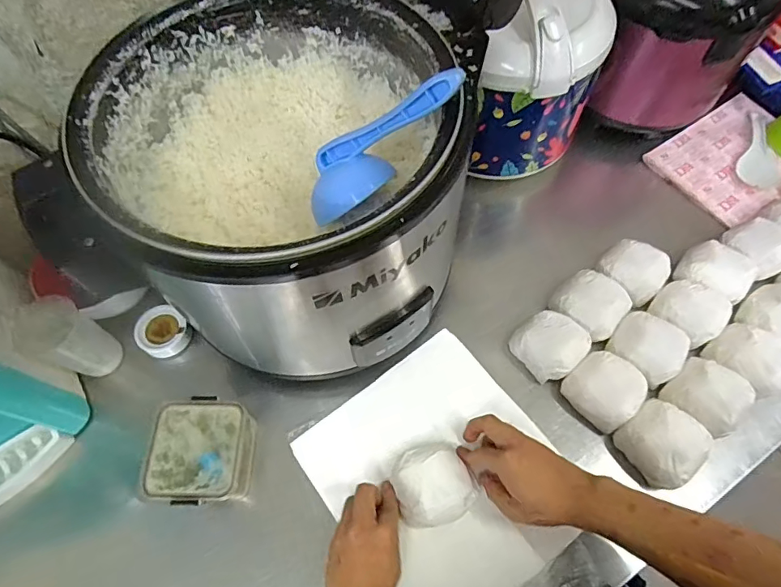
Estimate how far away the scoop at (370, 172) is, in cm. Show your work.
Endpoints: (313, 188), (464, 81)
Actual span ≈ 17.9 cm
Span in pixels = √((464 − 313)² + (188 − 81)²) = 185 px
Focal length ≈ 470 px
Depth = focal length × actual span / span in pixels = 470 × 17.9 / 185 = 45.5 cm
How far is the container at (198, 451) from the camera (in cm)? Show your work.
Endpoints: (147, 452), (254, 452)
Actual span ≈ 12.6 cm
Span in pixels = 254 − 147 = 107 px
Depth = focal length × actual span / span in pixels = 470 × 12.6 / 107 = 55.3 cm
